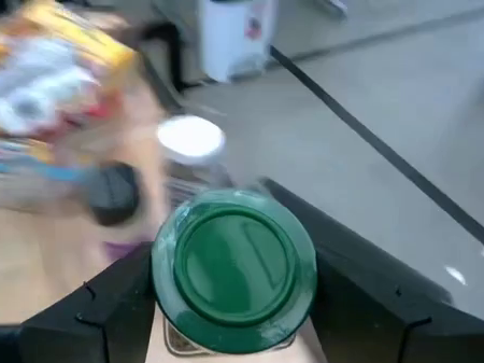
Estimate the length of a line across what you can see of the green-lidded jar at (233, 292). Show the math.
Actual size ≈ 4.2 cm
Edge pixels: (232, 188), (235, 353)
Apparent size = √((235 - 232)² + (353 - 188)²) = 165 px
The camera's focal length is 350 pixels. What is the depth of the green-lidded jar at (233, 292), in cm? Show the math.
Depth = focal length × actual size / apparent size = 350 × 4.2 / 165 = 8.9 cm
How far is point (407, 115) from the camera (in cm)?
179.5
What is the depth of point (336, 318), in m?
0.082
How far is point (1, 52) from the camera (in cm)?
37.0
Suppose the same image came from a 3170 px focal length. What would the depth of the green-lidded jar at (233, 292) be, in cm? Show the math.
Depth = focal length × actual size / apparent size = 3170 × 4.2 / 165 = 80.7 cm
